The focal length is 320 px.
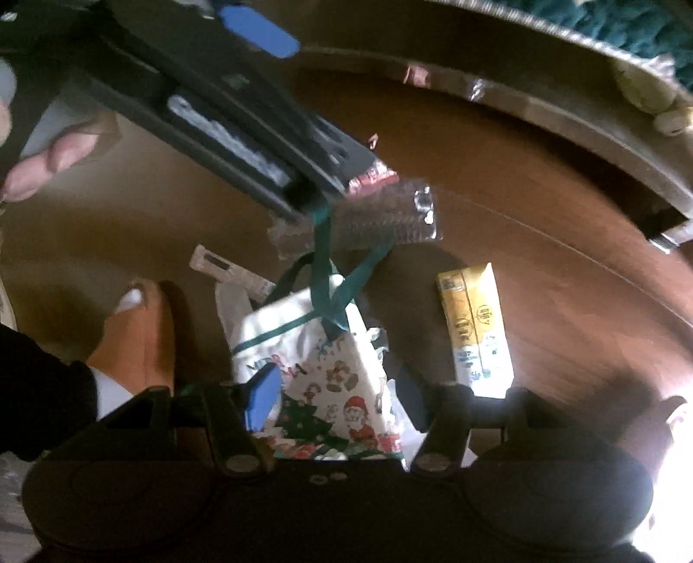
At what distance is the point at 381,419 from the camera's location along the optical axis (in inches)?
8.96

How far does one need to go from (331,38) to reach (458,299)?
0.266m

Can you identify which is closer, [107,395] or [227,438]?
[227,438]

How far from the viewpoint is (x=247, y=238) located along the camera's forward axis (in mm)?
358

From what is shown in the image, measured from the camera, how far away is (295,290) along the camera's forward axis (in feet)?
0.940

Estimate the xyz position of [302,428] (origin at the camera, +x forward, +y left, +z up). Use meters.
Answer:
(0.255, 0.034, -0.113)

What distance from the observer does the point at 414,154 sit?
0.315 m

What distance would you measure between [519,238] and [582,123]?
134 millimetres

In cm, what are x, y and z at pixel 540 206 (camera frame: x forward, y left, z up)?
(27.6, -20.3, 9.1)

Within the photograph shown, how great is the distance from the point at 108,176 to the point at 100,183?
0.032 m

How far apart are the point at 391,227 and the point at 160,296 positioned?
282 millimetres

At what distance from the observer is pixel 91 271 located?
1.467 feet

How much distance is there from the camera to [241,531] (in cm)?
3.9

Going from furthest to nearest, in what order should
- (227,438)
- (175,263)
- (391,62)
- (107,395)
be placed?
(175,263) > (107,395) > (391,62) > (227,438)

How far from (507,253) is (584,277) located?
0.090 meters

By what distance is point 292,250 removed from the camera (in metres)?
0.309

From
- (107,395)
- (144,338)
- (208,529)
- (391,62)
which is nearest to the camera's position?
(208,529)

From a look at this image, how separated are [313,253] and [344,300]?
57 millimetres

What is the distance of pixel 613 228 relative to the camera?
0.250m

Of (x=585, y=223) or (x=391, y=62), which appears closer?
(x=391, y=62)

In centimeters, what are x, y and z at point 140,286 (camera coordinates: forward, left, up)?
(34.5, 25.3, 1.1)

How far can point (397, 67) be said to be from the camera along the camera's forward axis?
0.229m
